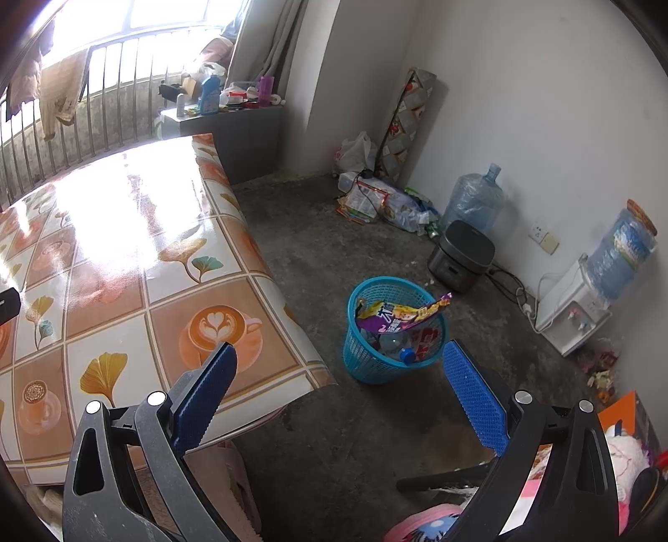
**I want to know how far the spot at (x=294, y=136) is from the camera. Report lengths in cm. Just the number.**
124.8

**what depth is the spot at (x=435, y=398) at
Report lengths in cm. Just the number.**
66.4

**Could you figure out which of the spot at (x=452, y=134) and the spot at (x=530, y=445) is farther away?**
spot at (x=452, y=134)

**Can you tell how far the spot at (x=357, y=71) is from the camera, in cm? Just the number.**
105.8

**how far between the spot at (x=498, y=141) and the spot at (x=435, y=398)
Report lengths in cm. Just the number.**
124.6

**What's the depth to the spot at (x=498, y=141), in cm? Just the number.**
102.2

